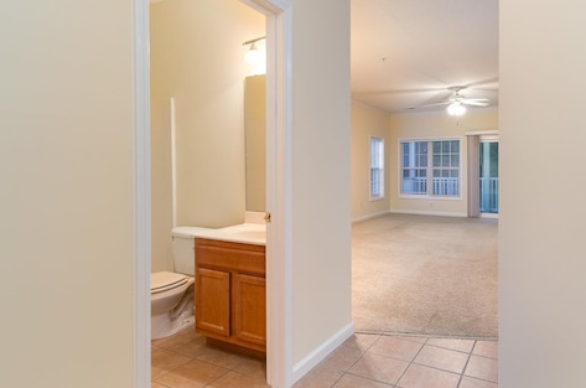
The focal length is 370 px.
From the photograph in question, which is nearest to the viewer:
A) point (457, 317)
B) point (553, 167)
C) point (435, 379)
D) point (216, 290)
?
point (553, 167)

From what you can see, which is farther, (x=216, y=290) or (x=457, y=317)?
(x=457, y=317)

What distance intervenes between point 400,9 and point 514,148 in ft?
9.11

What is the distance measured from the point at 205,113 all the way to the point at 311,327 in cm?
192

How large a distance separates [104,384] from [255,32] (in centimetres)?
252

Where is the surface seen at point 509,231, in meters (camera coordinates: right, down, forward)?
(0.66, 0.11, 1.07)

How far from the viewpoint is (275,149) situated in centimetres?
205

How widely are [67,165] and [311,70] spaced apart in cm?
148

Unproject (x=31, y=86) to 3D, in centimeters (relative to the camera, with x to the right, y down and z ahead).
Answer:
(-72, -30, 107)

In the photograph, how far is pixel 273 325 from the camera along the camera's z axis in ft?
6.89

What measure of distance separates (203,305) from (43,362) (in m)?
1.47

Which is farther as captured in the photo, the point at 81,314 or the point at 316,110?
the point at 316,110

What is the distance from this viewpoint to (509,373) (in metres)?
1.10

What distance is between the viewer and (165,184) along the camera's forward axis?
3.29m

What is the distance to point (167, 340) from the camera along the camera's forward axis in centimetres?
283

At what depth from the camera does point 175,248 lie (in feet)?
10.5

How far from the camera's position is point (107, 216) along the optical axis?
1.26m

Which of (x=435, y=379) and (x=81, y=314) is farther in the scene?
(x=435, y=379)

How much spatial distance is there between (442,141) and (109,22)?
8848 millimetres

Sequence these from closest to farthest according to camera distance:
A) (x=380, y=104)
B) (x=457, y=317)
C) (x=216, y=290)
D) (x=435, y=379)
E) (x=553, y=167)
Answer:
(x=553, y=167) < (x=435, y=379) < (x=216, y=290) < (x=457, y=317) < (x=380, y=104)

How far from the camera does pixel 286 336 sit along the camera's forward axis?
208cm

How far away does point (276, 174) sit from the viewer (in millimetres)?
2051

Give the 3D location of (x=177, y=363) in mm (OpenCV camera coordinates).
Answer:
(-717, 1068, 2474)
